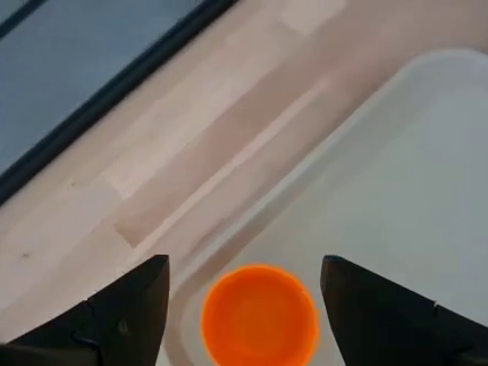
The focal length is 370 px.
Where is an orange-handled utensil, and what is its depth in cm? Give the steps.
Pixel: (260, 331)
Edges: (215, 363), (308, 291)
Span in pixels = √((308 − 215)² + (363 − 291)²) = 118 px
Real span ≈ 8.6 cm
Depth = focal length × real span / span in pixels = 370 × 8.6 / 118 = 27.0 cm
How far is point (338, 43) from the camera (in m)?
0.43
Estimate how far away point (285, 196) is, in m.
0.38
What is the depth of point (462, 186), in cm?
36.5
